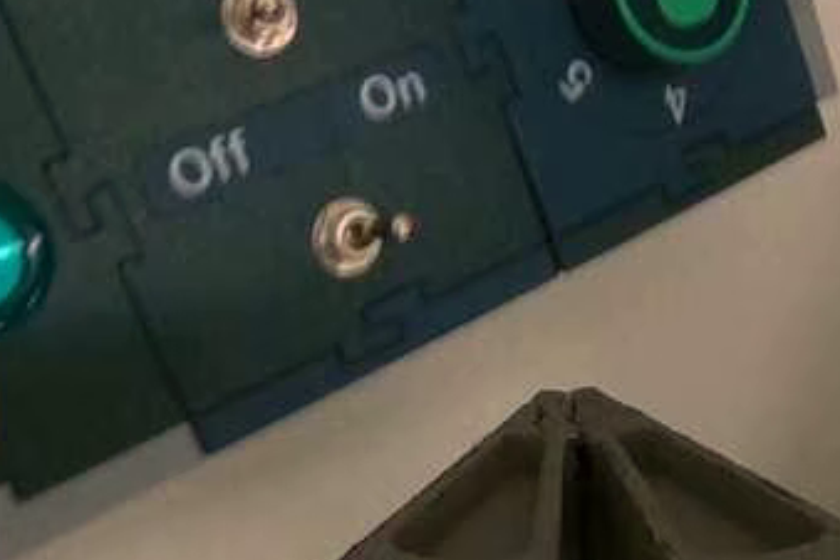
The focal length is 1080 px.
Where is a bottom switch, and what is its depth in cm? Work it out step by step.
Pixel: (348, 236)
Opposite edges: (346, 279), (370, 204)
Size in the image = √((370 - 346)² + (279 - 204)²) = 79 px
Actual size ≈ 1.8 cm
Distance from the camera = focal length × actual size / size in the image = 1080 × 1.8 / 79 = 24.6 cm
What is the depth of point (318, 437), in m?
0.336
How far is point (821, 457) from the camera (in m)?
0.436
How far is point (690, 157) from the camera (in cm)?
29.3
